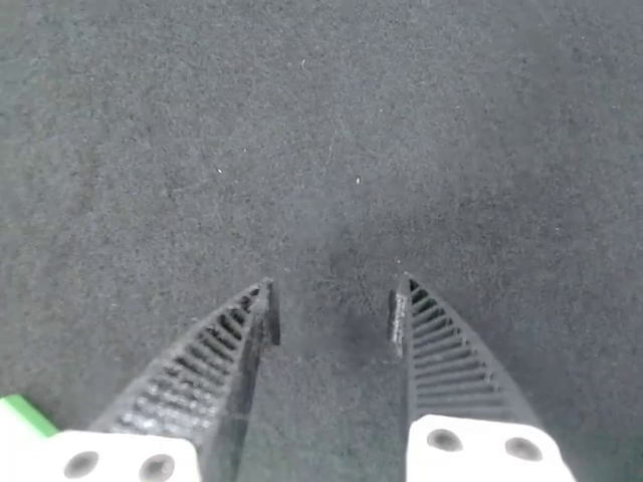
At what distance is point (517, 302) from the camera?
0.15 meters

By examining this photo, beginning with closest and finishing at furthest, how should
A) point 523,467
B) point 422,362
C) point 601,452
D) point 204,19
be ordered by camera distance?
1. point 523,467
2. point 422,362
3. point 601,452
4. point 204,19

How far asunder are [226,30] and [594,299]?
0.16 metres

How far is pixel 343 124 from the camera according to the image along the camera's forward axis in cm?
16.4

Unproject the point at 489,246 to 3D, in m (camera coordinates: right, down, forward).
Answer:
(0.060, 0.004, 0.158)

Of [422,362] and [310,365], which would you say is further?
[310,365]

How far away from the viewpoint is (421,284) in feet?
0.41

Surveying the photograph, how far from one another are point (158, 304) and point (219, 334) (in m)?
0.06

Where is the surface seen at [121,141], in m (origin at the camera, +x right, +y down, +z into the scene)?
(-0.070, -0.033, 0.164)

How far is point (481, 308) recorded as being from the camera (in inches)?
6.10

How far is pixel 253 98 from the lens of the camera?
0.17 metres

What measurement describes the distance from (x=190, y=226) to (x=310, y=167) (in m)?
0.05

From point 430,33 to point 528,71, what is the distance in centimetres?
3.8

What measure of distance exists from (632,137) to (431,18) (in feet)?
0.28

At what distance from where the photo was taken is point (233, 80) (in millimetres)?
167

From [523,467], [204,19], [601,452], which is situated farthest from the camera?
[204,19]

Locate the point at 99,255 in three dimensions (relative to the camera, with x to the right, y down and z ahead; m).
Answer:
(-0.075, 0.007, 0.159)

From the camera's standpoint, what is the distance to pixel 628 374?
152 millimetres

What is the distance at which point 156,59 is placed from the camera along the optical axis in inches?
6.64

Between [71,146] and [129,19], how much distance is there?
0.171 feet

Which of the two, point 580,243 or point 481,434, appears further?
point 580,243

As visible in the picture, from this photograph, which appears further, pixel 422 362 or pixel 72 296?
pixel 72 296

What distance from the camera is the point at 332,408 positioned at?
151mm
